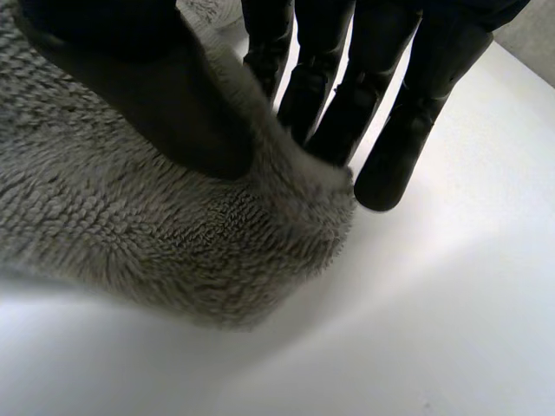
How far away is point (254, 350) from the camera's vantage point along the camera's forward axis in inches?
6.55

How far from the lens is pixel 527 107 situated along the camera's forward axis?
39.5cm

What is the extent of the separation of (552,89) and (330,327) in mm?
533

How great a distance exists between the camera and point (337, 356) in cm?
17.3

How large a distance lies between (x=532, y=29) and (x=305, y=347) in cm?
60.7

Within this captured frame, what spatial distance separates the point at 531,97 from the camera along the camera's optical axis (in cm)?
42.5

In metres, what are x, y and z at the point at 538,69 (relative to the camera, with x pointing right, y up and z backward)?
(0.404, 0.207, -0.517)

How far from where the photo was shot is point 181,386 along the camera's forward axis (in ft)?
0.50

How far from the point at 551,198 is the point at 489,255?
105 millimetres

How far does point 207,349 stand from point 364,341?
0.08 meters

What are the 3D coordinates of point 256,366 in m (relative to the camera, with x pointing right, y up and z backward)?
(-0.009, -0.077, -0.163)

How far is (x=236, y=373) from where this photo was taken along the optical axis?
160 mm

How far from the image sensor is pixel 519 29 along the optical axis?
0.52m

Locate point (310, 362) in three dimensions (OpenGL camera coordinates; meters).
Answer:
(0.018, -0.078, -0.169)

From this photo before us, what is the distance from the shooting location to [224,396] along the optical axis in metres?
0.15

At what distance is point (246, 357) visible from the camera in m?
0.16
